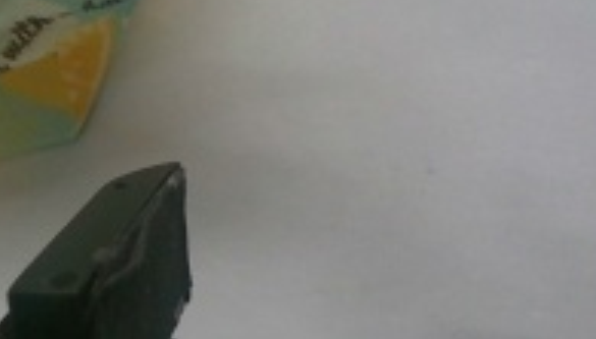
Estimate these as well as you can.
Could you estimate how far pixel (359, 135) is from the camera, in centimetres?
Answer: 16.6
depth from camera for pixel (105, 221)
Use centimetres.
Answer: 8.1
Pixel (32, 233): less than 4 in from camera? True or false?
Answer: false
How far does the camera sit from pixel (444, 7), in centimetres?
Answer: 18.9
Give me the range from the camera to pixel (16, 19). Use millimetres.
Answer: 117
